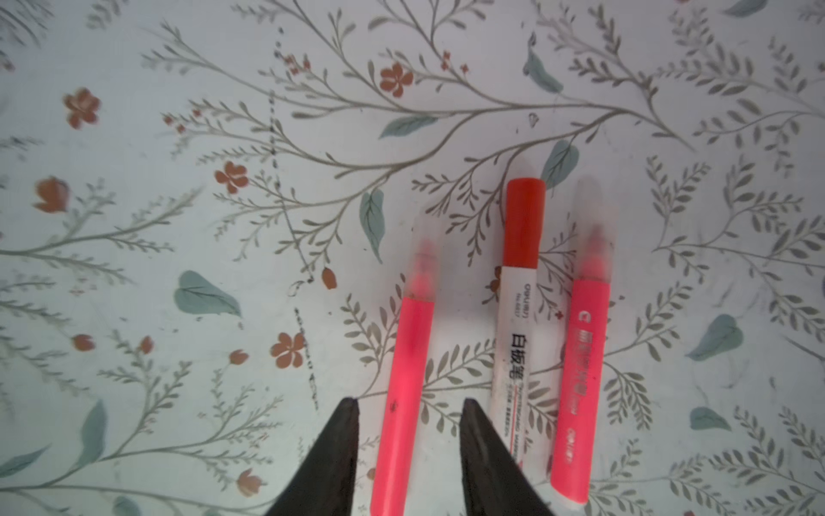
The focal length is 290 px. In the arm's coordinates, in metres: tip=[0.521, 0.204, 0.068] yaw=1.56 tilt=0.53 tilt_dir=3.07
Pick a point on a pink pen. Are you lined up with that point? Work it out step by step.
Pink pen: pixel (410, 339)
Going straight down, the gripper lands at: (404, 380)
Gap right in the picture ~ 0.003 m
Gap up in the picture ~ 0.016 m
Picture right, in the arm's axes = (cos(yaw), sin(yaw)) = (cos(1.56), sin(1.56)) = (0.011, 1.000)
Picture up, in the arm's axes = (-sin(yaw), cos(yaw)) = (-1.000, 0.011)
Move = gap right * picture right + gap up * picture up = 0.003 * (0.011, 1.000) + 0.016 * (-1.000, 0.011) = (-0.016, 0.003) m
New position = tip + move = (0.521, 0.204) + (-0.016, 0.003) = (0.505, 0.207) m
Length of the move = sqrt((-0.016)**2 + 0.003**2) = 0.016 m
Lined up (within 0.02 m)? 0.016 < 0.02, so yes
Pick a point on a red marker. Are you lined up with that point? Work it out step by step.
Red marker: pixel (517, 339)
Going straight down, the gripper lands at: (404, 380)
Gap right in the picture ~ 0.050 m
Gap up in the picture ~ 0.016 m
Picture right, in the arm's axes = (cos(yaw), sin(yaw)) = (cos(1.56), sin(1.56)) = (0.011, 1.000)
Picture up, in the arm's axes = (-sin(yaw), cos(yaw)) = (-1.000, 0.011)
Move = gap right * picture right + gap up * picture up = 0.050 * (0.011, 1.000) + 0.016 * (-1.000, 0.011) = (-0.015, 0.050) m
New position = tip + move = (0.521, 0.204) + (-0.015, 0.050) = (0.506, 0.254) m
Length of the move = sqrt((-0.015)**2 + 0.050**2) = 0.052 m
Lined up (within 0.02 m)? 0.052 >= 0.02, so no
